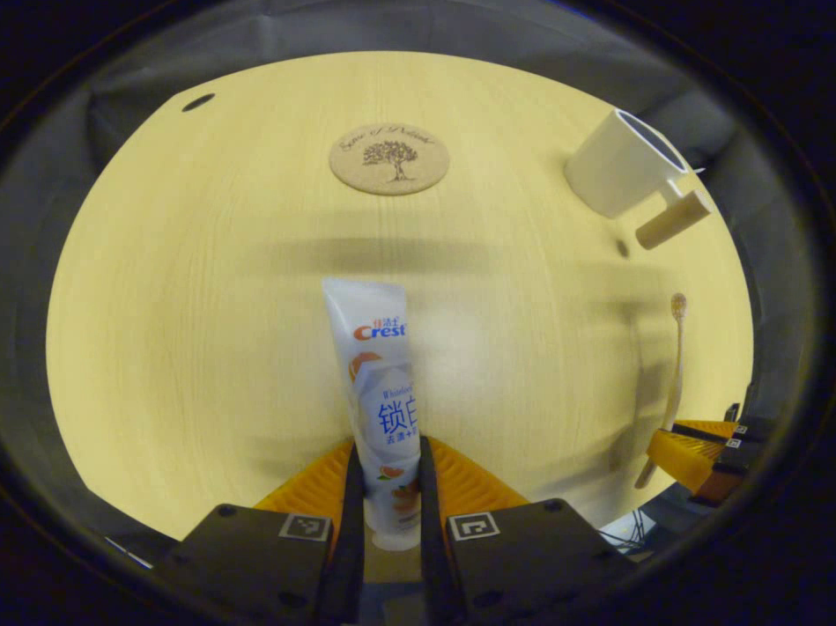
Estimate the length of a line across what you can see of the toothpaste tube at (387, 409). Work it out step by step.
True size ≈ 2.7 cm
Opposite edges: (350, 417), (415, 404)
Size in the image = √((415 - 350)² + (417 - 404)²) = 66 px
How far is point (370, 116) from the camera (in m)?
0.20
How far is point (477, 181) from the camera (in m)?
0.19
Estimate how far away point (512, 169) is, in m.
0.19
